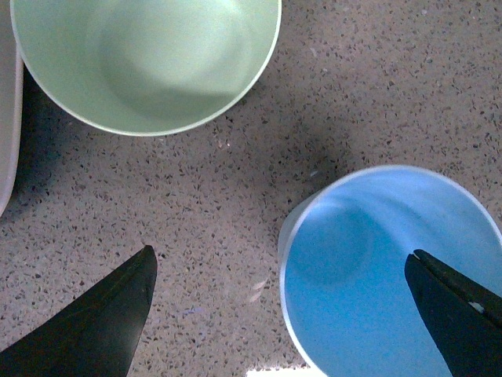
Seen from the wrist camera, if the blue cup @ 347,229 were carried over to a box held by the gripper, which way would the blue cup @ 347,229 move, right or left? left
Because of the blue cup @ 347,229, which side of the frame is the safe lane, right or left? left
